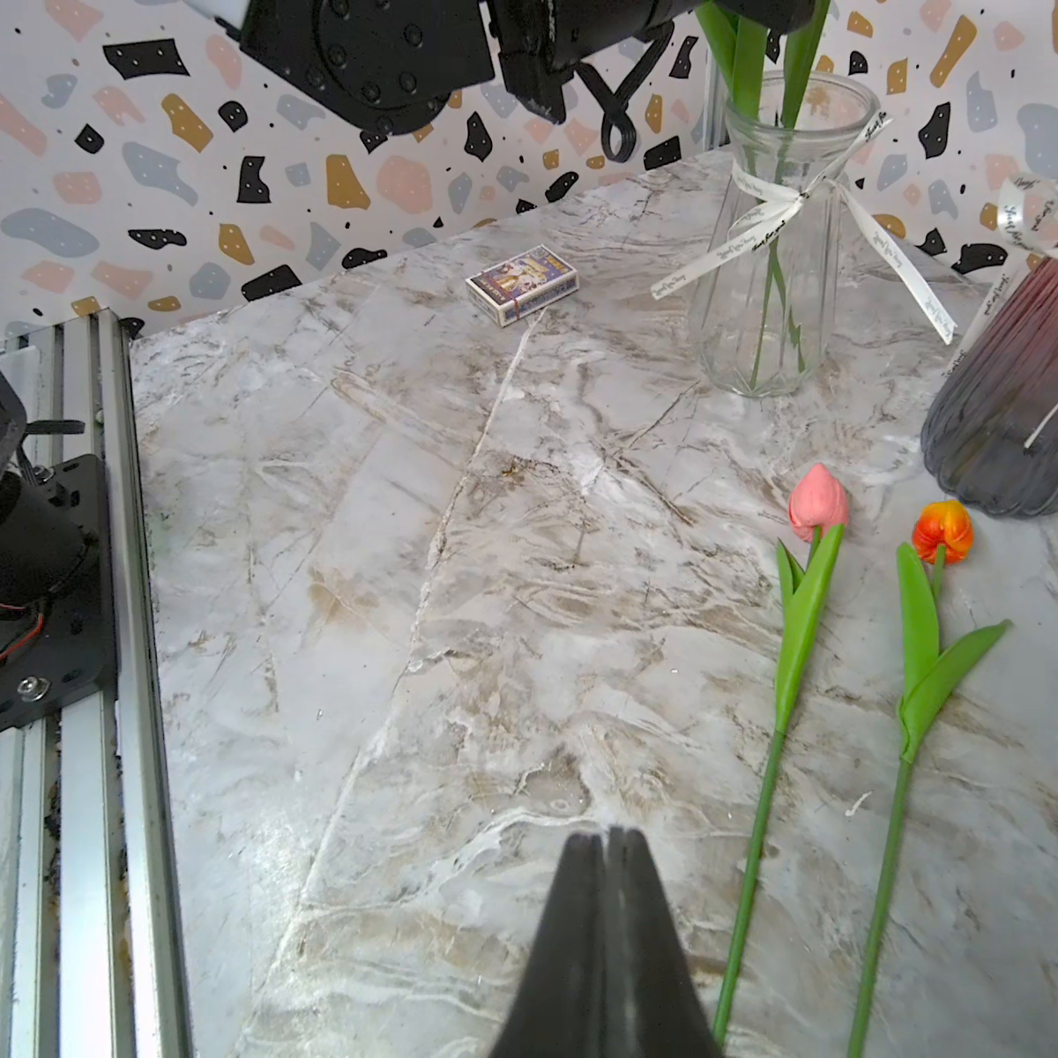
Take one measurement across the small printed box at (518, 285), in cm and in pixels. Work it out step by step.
Physical size ~ 9.2 cm
Edges: (481, 304), (566, 262)
Size in pixels = sqrt((566 - 481)**2 + (304 - 262)**2) = 95 px
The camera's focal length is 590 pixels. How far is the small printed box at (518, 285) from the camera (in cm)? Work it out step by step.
Depth = focal length * physical size / size in pixels = 590 * 9.2 / 95 = 57.1 cm
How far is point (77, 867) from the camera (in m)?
0.294
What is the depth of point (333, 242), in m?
0.644
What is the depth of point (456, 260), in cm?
60.6
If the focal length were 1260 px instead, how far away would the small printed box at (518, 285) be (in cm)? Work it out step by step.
Depth = focal length * physical size / size in pixels = 1260 * 9.2 / 95 = 122.0 cm
